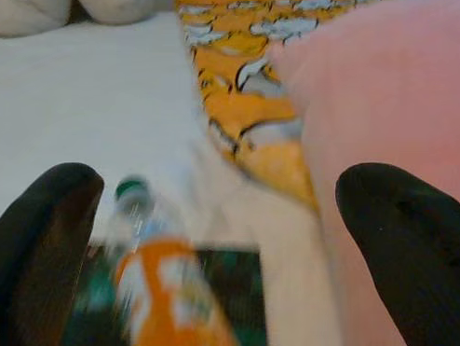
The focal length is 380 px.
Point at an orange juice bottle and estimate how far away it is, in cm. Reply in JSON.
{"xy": [179, 332], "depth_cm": 18.7}
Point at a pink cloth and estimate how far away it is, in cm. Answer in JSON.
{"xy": [388, 82], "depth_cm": 23.5}
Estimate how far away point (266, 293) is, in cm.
27.2
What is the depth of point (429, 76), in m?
0.22
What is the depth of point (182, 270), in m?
0.22
